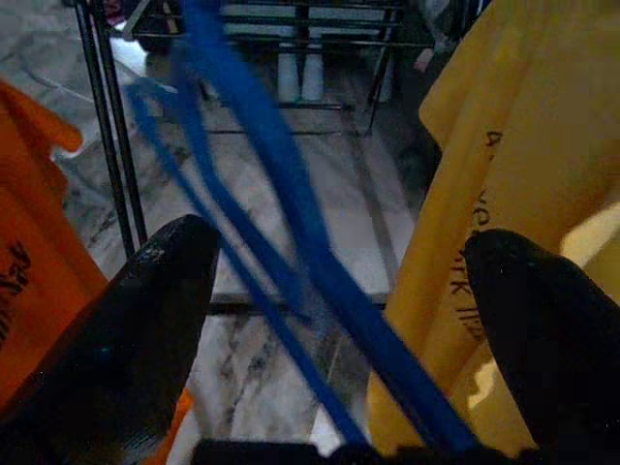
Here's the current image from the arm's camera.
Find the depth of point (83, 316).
It's roughly 64 mm from the lens.
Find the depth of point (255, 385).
It's roughly 762 mm from the lens.
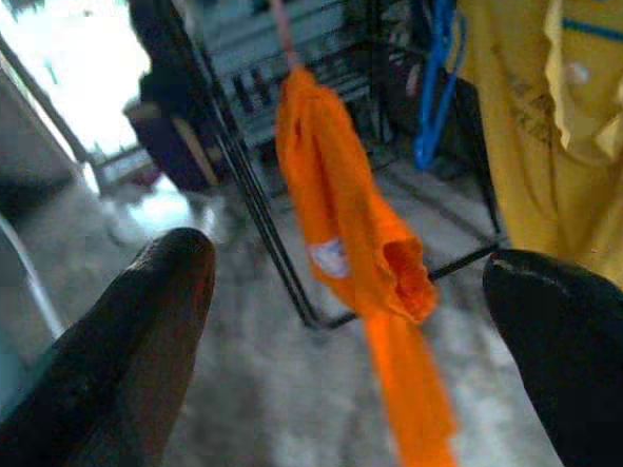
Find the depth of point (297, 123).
It's roughly 477 mm from the lens.
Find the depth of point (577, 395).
It's roughly 69 mm from the lens.
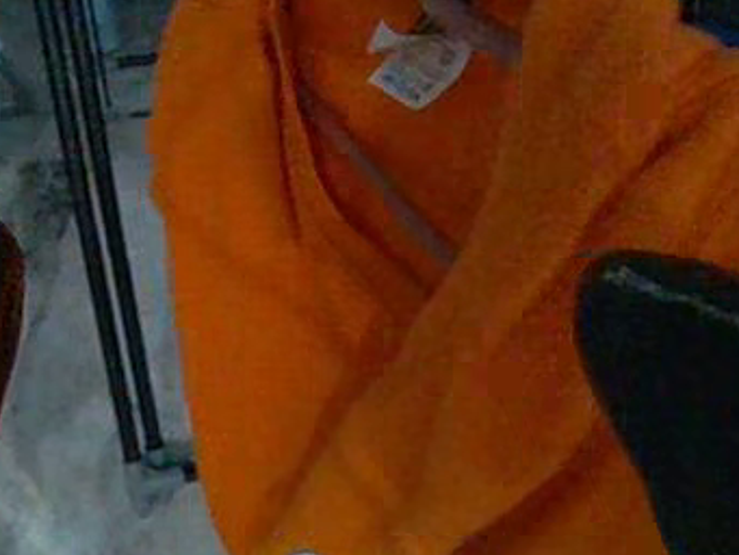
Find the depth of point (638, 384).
It's roughly 95 mm from the lens.
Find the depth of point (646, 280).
It's roughly 94 mm from the lens.
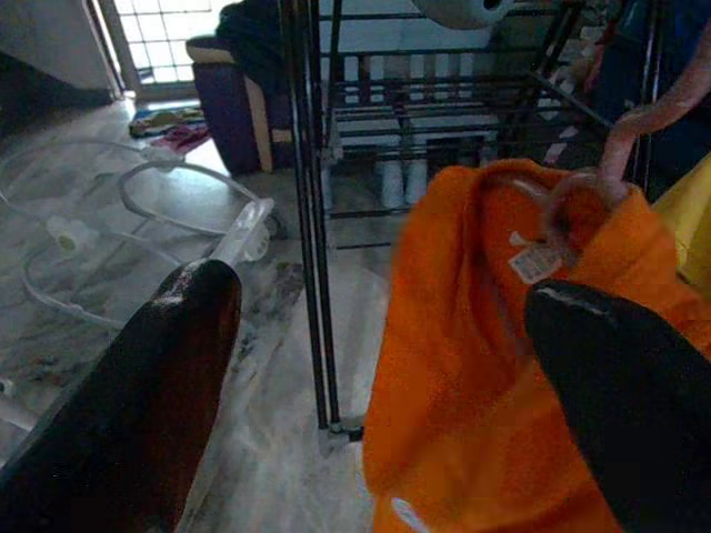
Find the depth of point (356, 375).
It's roughly 956 mm from the lens.
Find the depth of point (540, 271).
It's roughly 198 mm from the lens.
